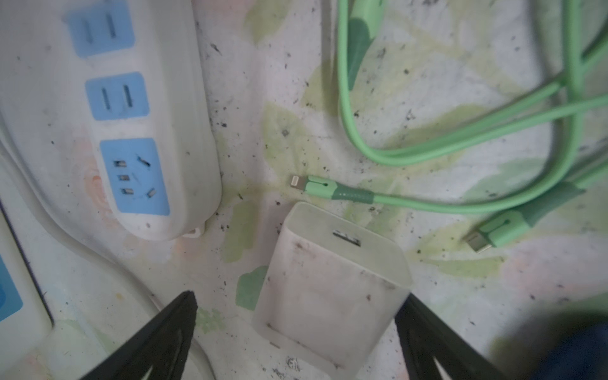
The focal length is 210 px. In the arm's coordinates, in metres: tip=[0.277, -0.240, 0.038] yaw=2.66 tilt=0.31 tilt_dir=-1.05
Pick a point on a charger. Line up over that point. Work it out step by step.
Charger: pixel (328, 286)
Going straight down, the gripper lands at: (297, 304)
Gap right in the picture: about 0.014 m
Gap up in the picture: about 0.015 m
Picture right, in the arm's axes = (cos(yaw), sin(yaw)) = (cos(2.66), sin(2.66)) = (-0.886, 0.463)
Picture up, in the arm's axes = (-sin(yaw), cos(yaw)) = (-0.463, -0.886)
Move = gap right * picture right + gap up * picture up = 0.014 * (-0.886, 0.463) + 0.015 * (-0.463, -0.886) = (-0.019, -0.007) m
New position = tip + move = (0.277, -0.240) + (-0.019, -0.007) = (0.258, -0.247) m
Distance to move = sqrt((-0.019)^2 + (-0.007)^2) = 0.02025 m
Already lined up (within 0.02 m)? 0.02025 >= 0.02, so no
